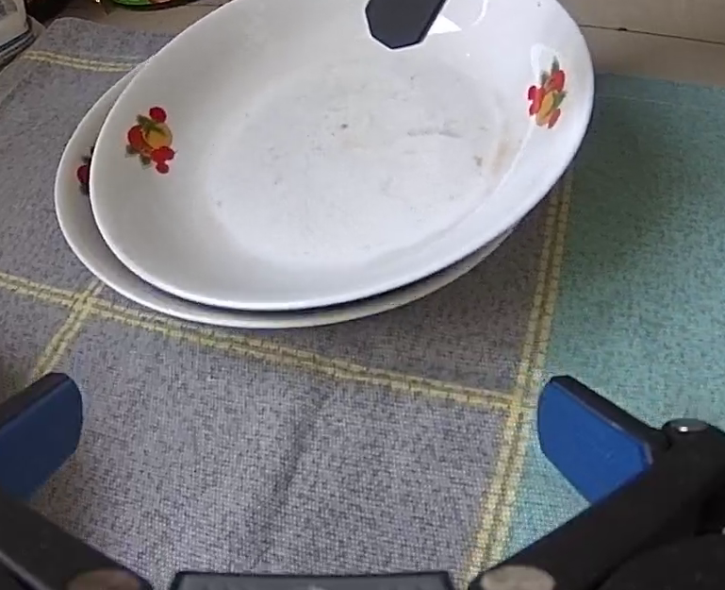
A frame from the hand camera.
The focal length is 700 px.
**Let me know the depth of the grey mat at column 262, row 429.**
20.3 cm.

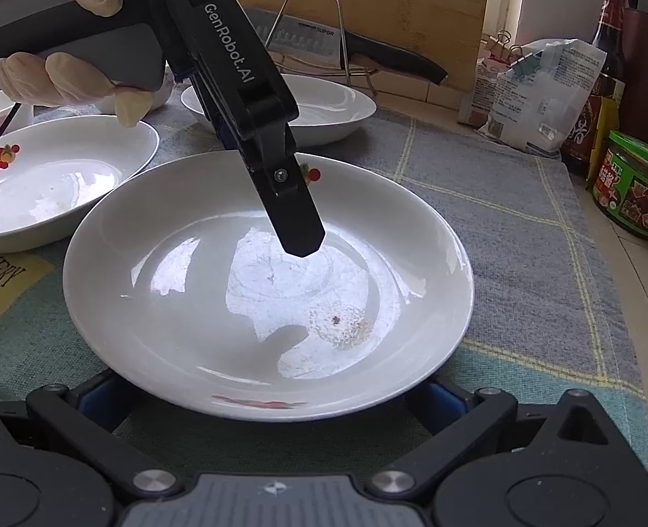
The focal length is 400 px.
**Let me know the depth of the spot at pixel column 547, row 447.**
6.0 cm.

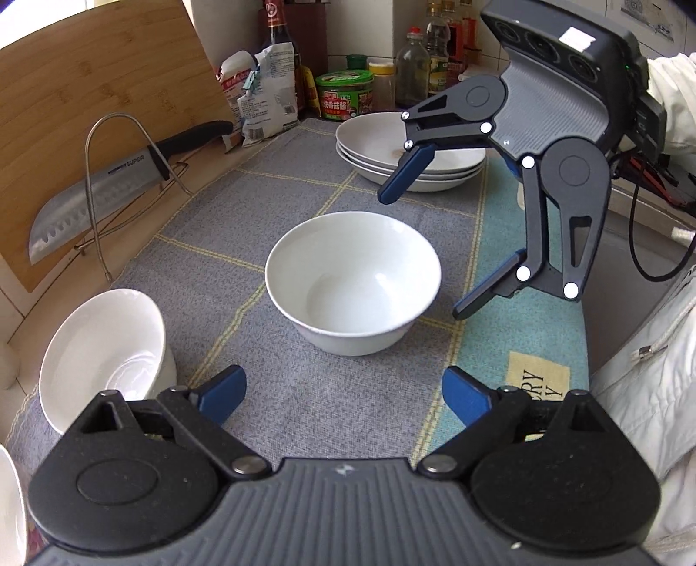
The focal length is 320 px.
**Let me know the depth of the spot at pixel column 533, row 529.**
3.5 cm.

